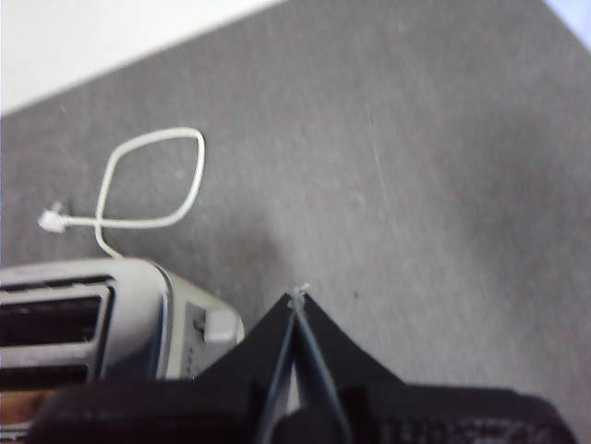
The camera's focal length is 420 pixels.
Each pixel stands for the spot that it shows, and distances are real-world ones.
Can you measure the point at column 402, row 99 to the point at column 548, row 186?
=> 20.5 cm.
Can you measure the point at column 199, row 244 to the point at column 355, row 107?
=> 27.6 cm.
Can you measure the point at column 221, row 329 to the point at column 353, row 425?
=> 30.0 cm.
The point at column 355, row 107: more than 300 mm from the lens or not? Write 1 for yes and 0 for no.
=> 1
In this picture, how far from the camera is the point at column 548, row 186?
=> 45.8 cm.
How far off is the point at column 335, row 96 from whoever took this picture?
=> 57.7 cm.
